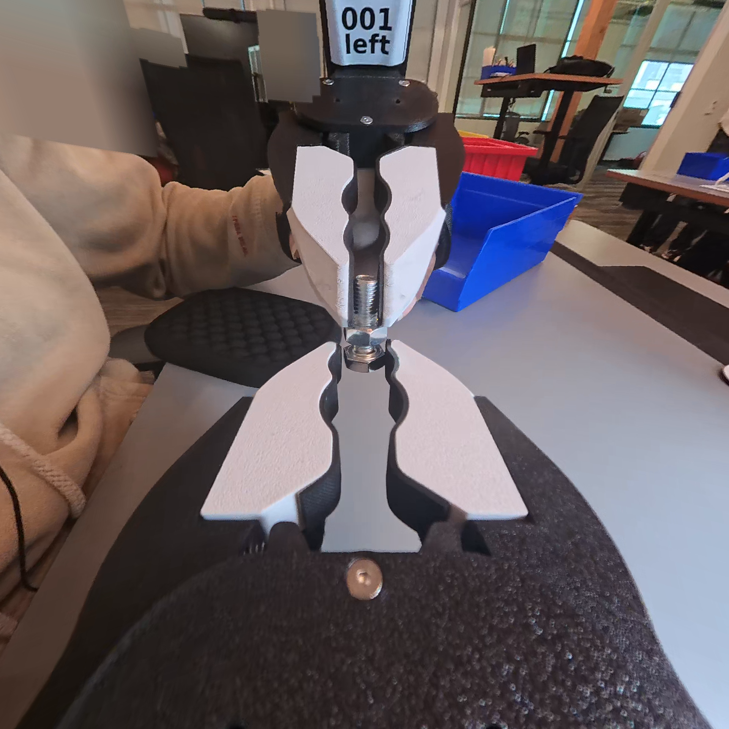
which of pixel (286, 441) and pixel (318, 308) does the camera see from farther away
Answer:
My answer is pixel (318, 308).
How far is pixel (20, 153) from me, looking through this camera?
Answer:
Pixel (20, 153) sits about 219 millimeters away.
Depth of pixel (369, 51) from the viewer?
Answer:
Around 156 millimeters.
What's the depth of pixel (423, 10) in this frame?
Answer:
Depth: 4717 millimeters.
